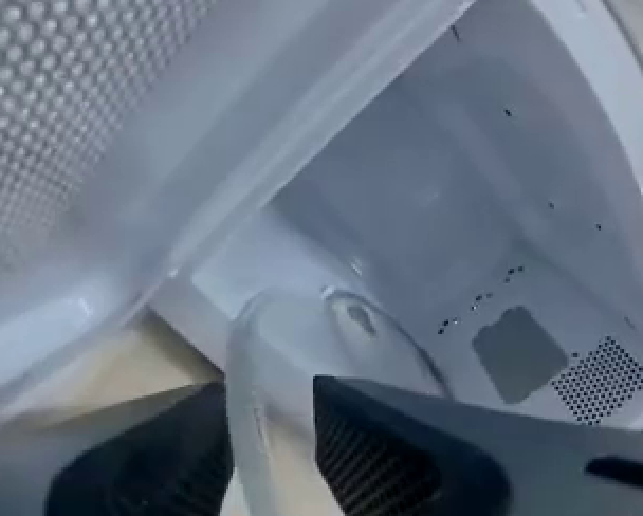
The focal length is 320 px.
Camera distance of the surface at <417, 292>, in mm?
421 millimetres
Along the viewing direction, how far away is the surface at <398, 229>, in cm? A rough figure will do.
39 centimetres
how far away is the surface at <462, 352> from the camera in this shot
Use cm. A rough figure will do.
36 centimetres
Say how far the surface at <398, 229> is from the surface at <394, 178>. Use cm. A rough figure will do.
6 centimetres
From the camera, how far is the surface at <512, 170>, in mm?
289 millimetres
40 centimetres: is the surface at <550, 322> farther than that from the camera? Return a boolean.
false
